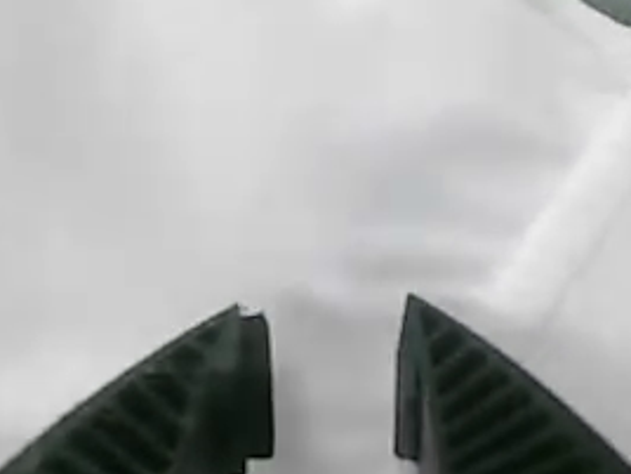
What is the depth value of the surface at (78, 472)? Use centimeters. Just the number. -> 10.3
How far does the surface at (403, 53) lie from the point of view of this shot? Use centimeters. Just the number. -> 14.3
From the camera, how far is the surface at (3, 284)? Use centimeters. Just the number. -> 13.9
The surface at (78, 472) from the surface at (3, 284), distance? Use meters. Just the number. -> 0.044
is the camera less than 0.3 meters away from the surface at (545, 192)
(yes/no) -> Yes.
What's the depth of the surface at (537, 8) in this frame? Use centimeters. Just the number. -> 14.6
